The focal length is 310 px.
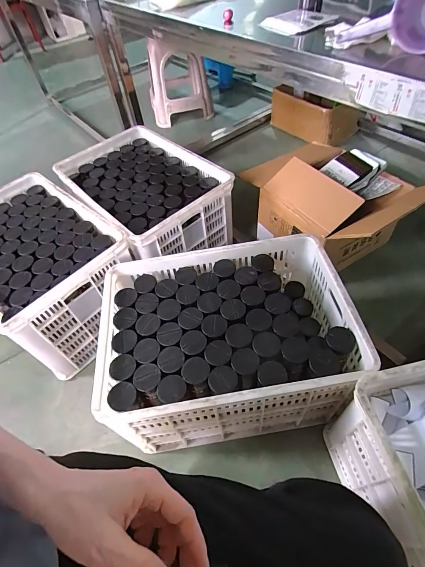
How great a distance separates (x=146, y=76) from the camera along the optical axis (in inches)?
92.41

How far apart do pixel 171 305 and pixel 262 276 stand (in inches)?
10.03

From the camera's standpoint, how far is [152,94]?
193.6cm

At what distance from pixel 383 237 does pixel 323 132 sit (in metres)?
0.739

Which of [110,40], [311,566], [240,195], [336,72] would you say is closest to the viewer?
[311,566]

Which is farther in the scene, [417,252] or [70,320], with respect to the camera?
[417,252]

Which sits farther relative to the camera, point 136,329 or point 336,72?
point 136,329

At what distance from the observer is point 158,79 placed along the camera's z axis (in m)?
1.823

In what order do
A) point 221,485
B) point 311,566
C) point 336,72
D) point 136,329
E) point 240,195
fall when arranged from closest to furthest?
point 311,566, point 221,485, point 336,72, point 136,329, point 240,195

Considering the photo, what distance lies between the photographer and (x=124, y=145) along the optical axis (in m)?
1.310

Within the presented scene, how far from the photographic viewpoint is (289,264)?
936 mm

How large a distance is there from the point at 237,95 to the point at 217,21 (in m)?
1.132

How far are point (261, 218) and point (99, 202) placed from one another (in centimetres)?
58.7

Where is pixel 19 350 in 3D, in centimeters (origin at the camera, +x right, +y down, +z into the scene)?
(-69.2, 24.0, 111.9)

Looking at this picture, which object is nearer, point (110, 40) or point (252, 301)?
point (252, 301)

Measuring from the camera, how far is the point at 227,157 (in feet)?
5.829

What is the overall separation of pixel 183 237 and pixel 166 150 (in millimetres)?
434

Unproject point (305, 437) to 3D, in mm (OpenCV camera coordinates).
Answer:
(255, 421, 856)

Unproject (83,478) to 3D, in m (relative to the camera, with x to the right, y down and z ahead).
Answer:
(-0.111, 0.166, 0.267)

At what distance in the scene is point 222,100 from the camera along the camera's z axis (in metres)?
2.150

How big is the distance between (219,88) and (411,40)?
69.49 inches

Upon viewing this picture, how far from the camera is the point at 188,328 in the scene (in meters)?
0.767

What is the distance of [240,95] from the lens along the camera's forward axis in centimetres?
199.6
